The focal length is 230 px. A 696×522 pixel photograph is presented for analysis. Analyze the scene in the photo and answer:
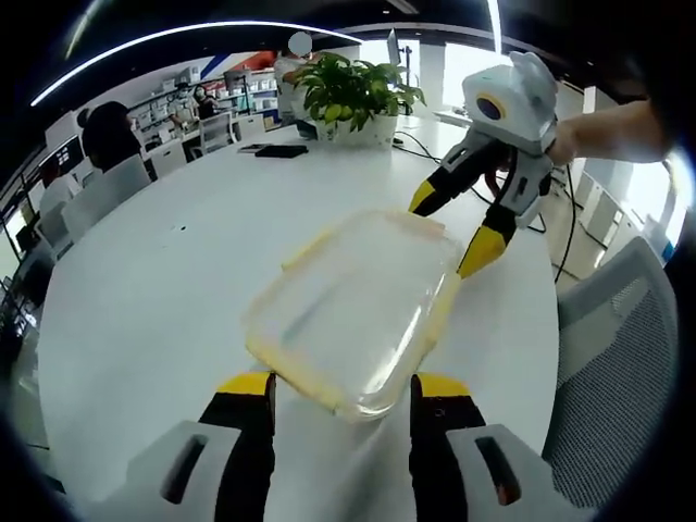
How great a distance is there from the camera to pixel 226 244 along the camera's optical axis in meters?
0.301

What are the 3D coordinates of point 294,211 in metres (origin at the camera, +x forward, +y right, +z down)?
(0.356, -0.081, -0.092)

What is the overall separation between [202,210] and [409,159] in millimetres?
532

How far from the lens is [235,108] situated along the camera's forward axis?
3.369 meters

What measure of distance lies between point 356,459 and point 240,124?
11.304 feet

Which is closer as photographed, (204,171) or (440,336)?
(440,336)

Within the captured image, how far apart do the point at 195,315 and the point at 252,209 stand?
223 mm

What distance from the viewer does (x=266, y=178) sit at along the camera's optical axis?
1.545ft

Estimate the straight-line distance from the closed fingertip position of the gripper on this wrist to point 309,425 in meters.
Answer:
0.074

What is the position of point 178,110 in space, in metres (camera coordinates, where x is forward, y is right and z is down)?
(2.603, -3.051, -2.916)

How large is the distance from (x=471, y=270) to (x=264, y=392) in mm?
158

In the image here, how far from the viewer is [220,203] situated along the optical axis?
39.5 centimetres

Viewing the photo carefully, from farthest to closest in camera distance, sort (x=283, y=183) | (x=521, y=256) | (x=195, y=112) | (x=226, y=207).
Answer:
(x=195, y=112), (x=283, y=183), (x=226, y=207), (x=521, y=256)

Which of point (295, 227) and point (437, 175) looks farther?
point (295, 227)

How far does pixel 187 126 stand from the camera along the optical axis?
2.725 metres

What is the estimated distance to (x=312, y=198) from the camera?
38.8 cm

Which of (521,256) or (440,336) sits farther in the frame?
(521,256)

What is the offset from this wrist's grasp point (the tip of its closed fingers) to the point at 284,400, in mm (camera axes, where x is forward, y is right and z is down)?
(32, -45, 54)

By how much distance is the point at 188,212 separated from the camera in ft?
1.252

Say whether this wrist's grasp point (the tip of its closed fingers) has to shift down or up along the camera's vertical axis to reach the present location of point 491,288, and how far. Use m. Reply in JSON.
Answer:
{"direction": "up", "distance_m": 0.027}

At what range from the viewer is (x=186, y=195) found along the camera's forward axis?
0.454m

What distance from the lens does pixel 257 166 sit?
544 millimetres

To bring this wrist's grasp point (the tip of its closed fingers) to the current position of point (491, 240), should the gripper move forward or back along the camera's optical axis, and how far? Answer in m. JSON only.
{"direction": "forward", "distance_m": 0.020}

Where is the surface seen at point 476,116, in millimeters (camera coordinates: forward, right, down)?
(137, 110, -127)

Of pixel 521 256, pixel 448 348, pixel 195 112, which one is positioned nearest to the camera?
pixel 448 348

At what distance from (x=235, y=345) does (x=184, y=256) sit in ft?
0.626

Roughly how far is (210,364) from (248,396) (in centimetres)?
13.1
